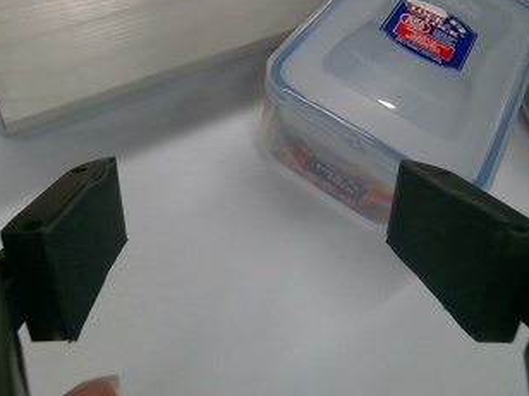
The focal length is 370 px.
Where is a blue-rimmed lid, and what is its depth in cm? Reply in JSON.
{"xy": [404, 88], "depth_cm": 19.3}
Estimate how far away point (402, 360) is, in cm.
19.5
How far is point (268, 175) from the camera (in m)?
0.24
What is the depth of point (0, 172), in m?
0.21
